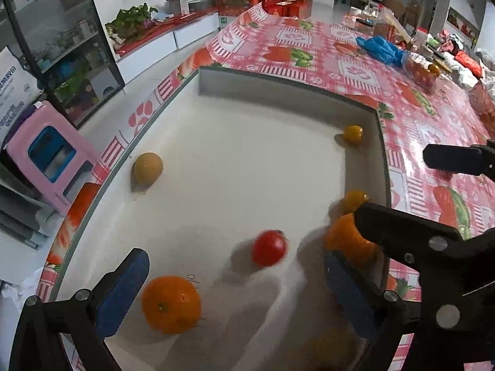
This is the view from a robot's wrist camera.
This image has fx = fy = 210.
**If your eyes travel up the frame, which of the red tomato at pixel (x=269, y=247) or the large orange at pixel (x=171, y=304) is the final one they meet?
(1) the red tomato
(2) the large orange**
1

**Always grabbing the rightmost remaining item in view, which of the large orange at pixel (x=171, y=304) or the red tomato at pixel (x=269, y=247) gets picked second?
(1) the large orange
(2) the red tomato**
1

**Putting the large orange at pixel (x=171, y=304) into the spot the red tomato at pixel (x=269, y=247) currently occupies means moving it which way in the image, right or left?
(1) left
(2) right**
2

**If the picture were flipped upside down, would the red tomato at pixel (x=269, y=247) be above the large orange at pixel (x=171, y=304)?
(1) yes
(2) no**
2

